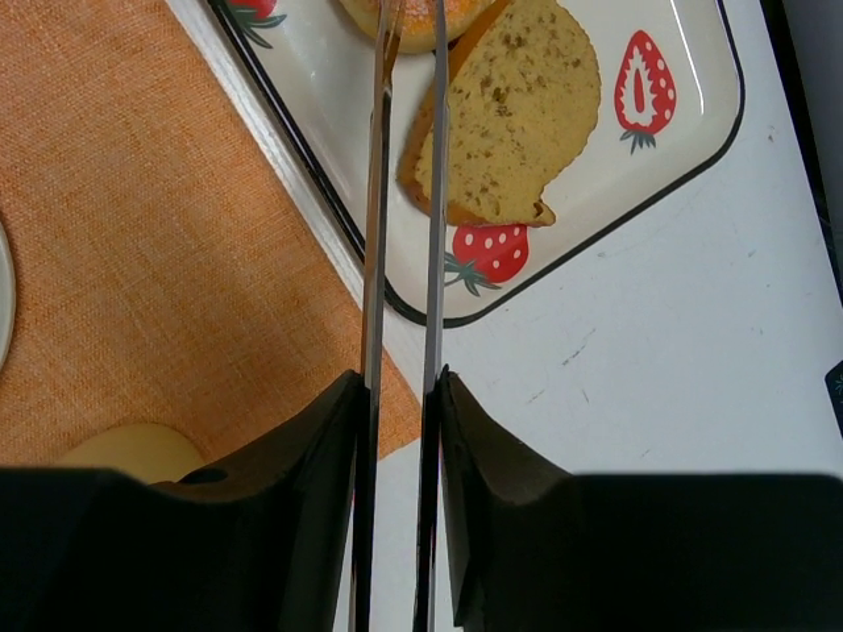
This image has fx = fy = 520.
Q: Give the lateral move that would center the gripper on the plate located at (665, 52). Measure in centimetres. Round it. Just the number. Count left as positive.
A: -15
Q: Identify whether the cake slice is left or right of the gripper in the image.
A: right
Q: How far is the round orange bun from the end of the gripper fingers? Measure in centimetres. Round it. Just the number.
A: 18
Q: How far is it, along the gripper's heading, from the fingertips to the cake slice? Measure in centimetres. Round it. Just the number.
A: 18
